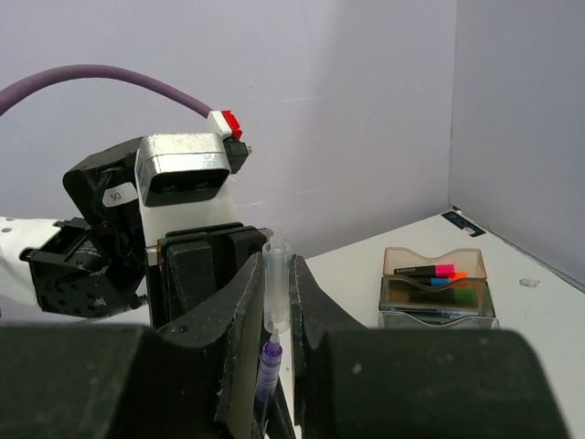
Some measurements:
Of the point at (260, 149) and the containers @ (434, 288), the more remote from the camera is the point at (260, 149).
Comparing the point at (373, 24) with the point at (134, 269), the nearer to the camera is the point at (134, 269).
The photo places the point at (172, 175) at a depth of 7.0 in.
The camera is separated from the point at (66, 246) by 12.0 in.
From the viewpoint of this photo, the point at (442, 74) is 28.7 in away.
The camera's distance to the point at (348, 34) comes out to 25.2 in.
